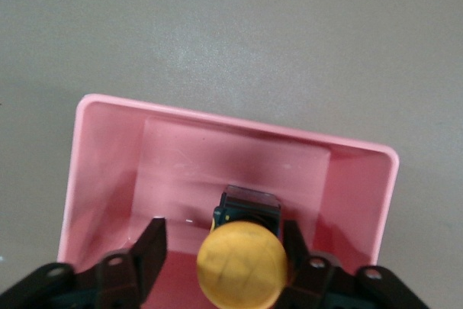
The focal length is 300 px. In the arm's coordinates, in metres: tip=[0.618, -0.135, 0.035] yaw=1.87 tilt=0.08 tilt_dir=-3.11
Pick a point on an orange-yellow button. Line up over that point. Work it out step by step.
Orange-yellow button: at (242, 263)
Spot straight below the gripper: (226, 234)
Offset right in the image ≈ 0.008 m
Offset up in the image ≈ 0.006 m, ignoring height (the point only appears below the landing spot because of the viewpoint)
Image right, in the arm's axes = (cos(yaw), sin(yaw)) = (cos(1.87), sin(1.87)) = (-0.295, 0.956)
Image up, in the arm's axes = (-sin(yaw), cos(yaw)) = (-0.956, -0.295)
Move = offset right × image right + offset up × image up = 0.008 × (-0.295, 0.956) + 0.006 × (-0.956, -0.295) = (-0.008, 0.006) m
Goal = tip + move = (0.618, -0.135) + (-0.008, 0.006) = (0.610, -0.129) m
Distance to move = √((-0.008)² + 0.006²) = 0.010 m
Already lined up (within 0.02 m)? 0.010 < 0.02, so yes
